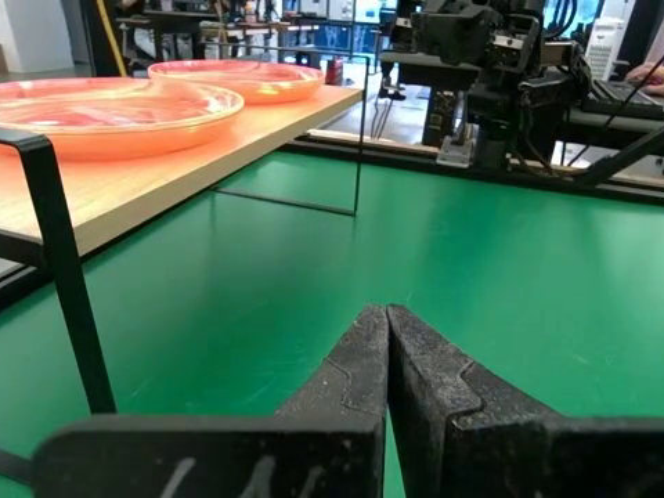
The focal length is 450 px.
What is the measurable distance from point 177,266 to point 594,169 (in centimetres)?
59.3

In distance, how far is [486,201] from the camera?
0.60m

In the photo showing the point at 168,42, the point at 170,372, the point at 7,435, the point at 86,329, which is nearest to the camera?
the point at 86,329

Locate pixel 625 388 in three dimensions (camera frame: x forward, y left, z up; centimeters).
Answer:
(29.5, -19.9, -9.4)

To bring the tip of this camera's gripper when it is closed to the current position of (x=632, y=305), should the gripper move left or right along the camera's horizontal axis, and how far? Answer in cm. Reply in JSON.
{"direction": "right", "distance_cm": 25.8}

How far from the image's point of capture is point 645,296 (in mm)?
405

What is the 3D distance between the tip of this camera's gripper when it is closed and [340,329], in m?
0.24

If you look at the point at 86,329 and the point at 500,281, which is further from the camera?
the point at 500,281

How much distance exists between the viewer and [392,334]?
0.09m

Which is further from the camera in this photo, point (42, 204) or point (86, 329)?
point (86, 329)

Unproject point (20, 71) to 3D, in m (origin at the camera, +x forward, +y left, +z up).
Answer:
(5.106, 3.513, 2.002)

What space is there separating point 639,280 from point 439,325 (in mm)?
238

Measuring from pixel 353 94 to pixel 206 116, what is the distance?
252 mm

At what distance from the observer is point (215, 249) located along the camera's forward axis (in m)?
0.45

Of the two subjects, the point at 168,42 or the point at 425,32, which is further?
the point at 168,42

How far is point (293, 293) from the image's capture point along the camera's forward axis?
38.3cm

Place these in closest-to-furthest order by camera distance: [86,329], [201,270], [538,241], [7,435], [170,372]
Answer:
[86,329]
[7,435]
[170,372]
[201,270]
[538,241]

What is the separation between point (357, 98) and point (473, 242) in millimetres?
200

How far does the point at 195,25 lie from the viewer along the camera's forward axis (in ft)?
12.00

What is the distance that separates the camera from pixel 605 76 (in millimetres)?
2794

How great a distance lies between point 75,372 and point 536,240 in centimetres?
45.9

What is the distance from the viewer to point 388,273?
1.382 ft

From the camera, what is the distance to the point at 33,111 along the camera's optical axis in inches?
10.49

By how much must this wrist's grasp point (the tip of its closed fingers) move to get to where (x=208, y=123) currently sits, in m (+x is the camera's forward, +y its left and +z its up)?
(0.132, 0.079, 0.087)

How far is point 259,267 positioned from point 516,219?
12.98 inches

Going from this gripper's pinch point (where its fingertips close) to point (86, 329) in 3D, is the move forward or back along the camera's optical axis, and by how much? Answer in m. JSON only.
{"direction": "forward", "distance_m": 0.057}

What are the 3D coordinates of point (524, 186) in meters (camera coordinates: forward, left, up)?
(0.661, -0.289, 0.094)
